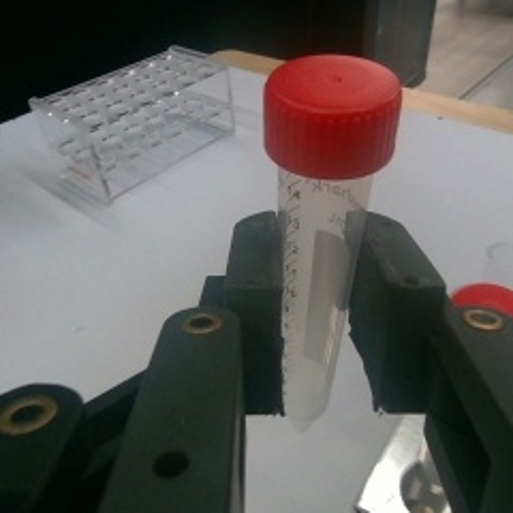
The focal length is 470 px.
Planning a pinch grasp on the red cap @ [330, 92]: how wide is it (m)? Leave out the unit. 0.019
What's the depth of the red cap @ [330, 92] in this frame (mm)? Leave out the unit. 63
